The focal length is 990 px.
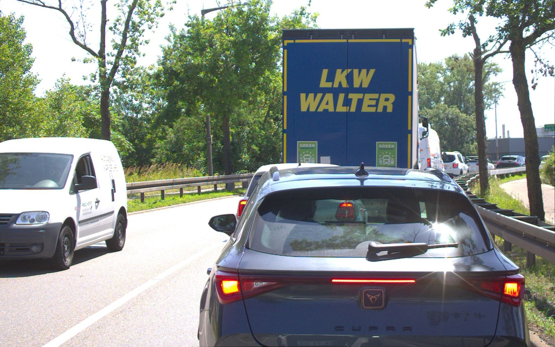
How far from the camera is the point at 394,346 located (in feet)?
14.4

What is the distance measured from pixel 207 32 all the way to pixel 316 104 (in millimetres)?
19697

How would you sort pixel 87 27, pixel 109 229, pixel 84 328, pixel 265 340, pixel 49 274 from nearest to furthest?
pixel 265 340
pixel 84 328
pixel 49 274
pixel 109 229
pixel 87 27

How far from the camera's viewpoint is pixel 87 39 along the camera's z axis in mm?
28284

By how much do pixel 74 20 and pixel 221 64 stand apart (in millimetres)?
11658

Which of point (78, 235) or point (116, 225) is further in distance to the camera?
point (116, 225)

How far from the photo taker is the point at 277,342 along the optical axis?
14.6 feet

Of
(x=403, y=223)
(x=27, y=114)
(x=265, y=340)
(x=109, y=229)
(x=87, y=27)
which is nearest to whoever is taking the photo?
(x=265, y=340)

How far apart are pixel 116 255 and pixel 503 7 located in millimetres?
7487

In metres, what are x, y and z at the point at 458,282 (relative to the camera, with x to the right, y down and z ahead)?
(0.79, 0.48, 4.28)

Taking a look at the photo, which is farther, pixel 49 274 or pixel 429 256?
pixel 49 274

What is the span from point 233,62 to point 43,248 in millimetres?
26288

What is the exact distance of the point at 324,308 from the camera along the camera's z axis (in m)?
4.52

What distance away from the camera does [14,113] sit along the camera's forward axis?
1190 inches

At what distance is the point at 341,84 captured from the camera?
19.3m

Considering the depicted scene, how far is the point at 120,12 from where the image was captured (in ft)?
92.2

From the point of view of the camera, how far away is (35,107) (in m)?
30.4

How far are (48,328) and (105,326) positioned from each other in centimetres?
50

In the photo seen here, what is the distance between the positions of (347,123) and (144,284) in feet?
27.6

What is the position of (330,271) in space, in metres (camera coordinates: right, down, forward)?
(0.26, 0.46, 4.57)

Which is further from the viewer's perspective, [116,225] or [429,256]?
[116,225]

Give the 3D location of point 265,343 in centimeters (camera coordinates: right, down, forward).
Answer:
(-4, 77, 441)

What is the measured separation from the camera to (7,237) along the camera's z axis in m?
13.1
